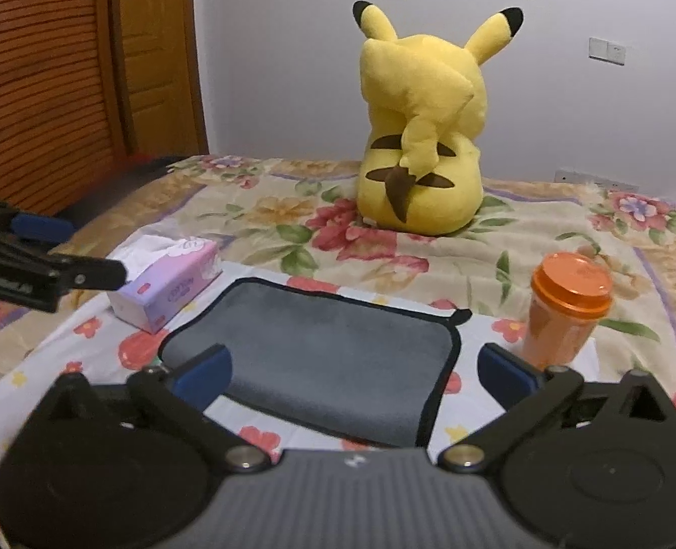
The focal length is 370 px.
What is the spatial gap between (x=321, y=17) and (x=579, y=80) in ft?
3.78

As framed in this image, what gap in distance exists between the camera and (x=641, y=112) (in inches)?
42.43

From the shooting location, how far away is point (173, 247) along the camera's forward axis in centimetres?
49.1

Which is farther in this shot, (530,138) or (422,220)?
(530,138)

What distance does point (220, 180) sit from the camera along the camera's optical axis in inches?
35.51

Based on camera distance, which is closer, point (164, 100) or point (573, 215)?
point (573, 215)

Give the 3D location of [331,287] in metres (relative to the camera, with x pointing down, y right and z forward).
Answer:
(0.018, -0.009, 0.508)

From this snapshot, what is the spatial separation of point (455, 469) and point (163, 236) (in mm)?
531

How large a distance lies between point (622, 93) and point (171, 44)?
2.10 metres

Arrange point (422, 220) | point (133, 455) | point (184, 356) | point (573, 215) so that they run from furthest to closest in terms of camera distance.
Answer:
point (573, 215) → point (422, 220) → point (184, 356) → point (133, 455)

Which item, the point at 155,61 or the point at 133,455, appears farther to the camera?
the point at 155,61

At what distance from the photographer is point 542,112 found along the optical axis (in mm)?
1282

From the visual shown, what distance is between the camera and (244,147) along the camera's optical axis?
1.89 m

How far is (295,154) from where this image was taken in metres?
1.81

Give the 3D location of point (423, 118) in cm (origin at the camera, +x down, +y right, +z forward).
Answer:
(-24.3, 13.2, 53.4)

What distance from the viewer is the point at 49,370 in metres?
0.36

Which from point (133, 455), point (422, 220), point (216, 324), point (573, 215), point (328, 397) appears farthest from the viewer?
point (573, 215)

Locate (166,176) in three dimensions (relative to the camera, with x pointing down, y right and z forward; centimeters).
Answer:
(-25.8, -46.3, 90.1)

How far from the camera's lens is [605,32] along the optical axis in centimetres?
97.3

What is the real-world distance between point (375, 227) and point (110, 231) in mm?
546

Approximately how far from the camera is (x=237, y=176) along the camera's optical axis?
36.61 inches

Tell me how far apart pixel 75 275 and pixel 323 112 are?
166.3 cm

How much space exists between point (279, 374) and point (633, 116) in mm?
1687
